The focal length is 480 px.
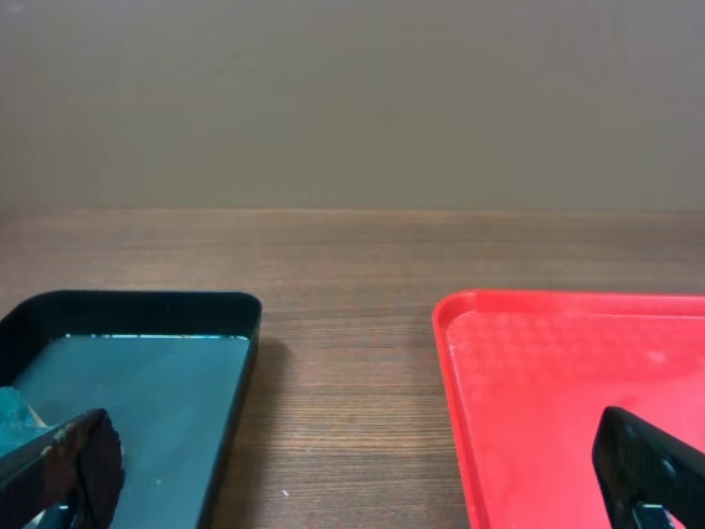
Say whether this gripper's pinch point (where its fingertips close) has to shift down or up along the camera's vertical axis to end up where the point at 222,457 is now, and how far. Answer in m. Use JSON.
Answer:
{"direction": "down", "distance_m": 0.075}

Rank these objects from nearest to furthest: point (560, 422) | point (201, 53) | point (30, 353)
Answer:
point (560, 422), point (30, 353), point (201, 53)

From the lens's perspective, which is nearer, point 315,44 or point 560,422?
point 560,422

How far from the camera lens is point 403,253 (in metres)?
0.515

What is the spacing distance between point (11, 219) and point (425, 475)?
0.593 m

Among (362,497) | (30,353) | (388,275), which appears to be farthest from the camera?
(388,275)

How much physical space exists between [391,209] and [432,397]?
0.327 meters

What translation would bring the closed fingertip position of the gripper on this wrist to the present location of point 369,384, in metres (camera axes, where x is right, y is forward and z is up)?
(0.012, 0.250, -0.053)

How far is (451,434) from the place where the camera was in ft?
1.004

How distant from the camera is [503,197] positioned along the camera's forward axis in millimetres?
614

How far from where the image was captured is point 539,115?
560 mm

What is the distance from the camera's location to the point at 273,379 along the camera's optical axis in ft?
1.150

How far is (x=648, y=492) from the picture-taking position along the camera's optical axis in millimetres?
78

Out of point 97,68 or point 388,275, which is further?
point 97,68

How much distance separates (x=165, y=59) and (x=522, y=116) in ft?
1.356

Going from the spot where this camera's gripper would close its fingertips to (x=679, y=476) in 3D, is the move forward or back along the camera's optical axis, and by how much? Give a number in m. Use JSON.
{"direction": "back", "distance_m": 0.025}

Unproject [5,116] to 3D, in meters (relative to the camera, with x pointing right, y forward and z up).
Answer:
(-0.410, 0.563, 0.175)

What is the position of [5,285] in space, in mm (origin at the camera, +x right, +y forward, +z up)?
(-338, 463, -21)

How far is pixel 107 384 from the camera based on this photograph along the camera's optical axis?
0.343 m

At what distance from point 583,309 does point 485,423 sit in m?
0.168

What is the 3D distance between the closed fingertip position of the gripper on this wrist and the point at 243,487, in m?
0.212

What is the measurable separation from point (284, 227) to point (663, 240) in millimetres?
440

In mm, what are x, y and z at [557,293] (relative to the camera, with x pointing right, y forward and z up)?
(182, 420, -25)

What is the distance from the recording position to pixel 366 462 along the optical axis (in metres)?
0.289

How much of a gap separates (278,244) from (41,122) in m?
0.323

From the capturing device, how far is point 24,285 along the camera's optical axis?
46.3 cm

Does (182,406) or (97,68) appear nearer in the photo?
(182,406)
